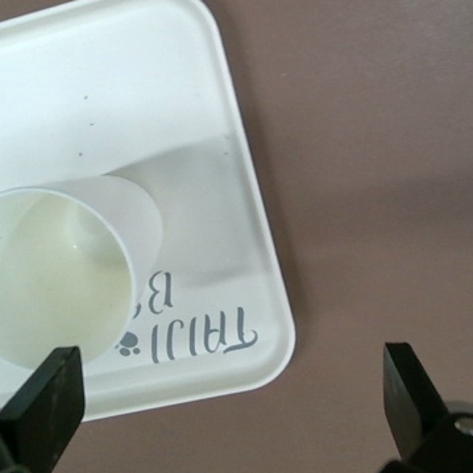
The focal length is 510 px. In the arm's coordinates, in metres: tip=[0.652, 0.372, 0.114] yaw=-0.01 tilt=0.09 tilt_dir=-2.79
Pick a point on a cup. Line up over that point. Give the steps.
Cup: at (50, 261)
Where the gripper would land: (262, 248)
Error right in the picture ~ -0.112 m
Error up in the picture ~ -0.005 m
Picture right, in the arm's axes = (cos(yaw), sin(yaw)) = (cos(-0.01), sin(-0.01)) = (1.000, -0.010)
Picture up, in the arm's axes = (-sin(yaw), cos(yaw)) = (0.010, 1.000)
Move = error right * picture right + error up * picture up = -0.112 * (1.000, -0.010) + (-0.005) * (0.010, 1.000) = (-0.112, -0.004) m
New position = tip + move = (0.652, 0.372) + (-0.112, -0.004) = (0.540, 0.368) m
Distance to move = sqrt((-0.112)**2 + (-0.004)**2) = 0.112 m
Lined up already (within 0.02 m)? 0.112 >= 0.02, so no
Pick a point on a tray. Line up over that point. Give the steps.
Tray: at (110, 81)
Where the gripper would land: (262, 248)
Error right in the picture ~ -0.078 m
Error up in the picture ~ 0.089 m
Picture right, in the arm's axes = (cos(yaw), sin(yaw)) = (cos(-0.01), sin(-0.01)) = (1.000, -0.010)
Picture up, in the arm's axes = (-sin(yaw), cos(yaw)) = (0.010, 1.000)
Move = error right * picture right + error up * picture up = -0.078 * (1.000, -0.010) + 0.089 * (0.010, 1.000) = (-0.077, 0.090) m
New position = tip + move = (0.652, 0.372) + (-0.077, 0.090) = (0.575, 0.462) m
Distance to move = sqrt((-0.077)**2 + 0.090**2) = 0.118 m
Lined up already (within 0.02 m)? 0.118 >= 0.02, so no
